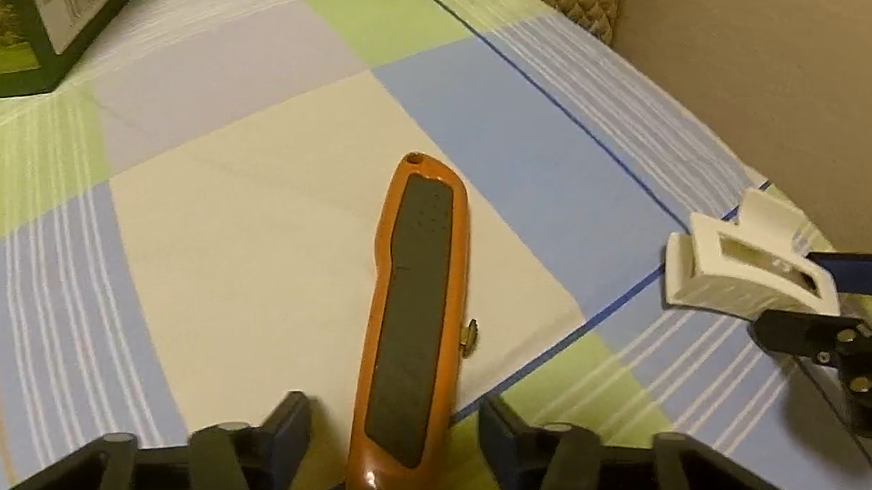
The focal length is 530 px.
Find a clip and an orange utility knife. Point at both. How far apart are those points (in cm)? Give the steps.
Clip: at (745, 268), depth ≈ 17.2 cm
Orange utility knife: at (414, 321), depth ≈ 16.7 cm
Difference in the image plane ≈ 13.1 cm
Depth difference = 17.2 - 16.7 = 0.5 cm
Straight-line distance = sqrt(difference in the image plane^2 + depth difference^2) = sqrt(13.1^2 + 0.5^2) = 13.1 cm
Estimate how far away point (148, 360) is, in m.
0.17
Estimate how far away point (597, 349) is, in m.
0.18
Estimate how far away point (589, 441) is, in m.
0.09
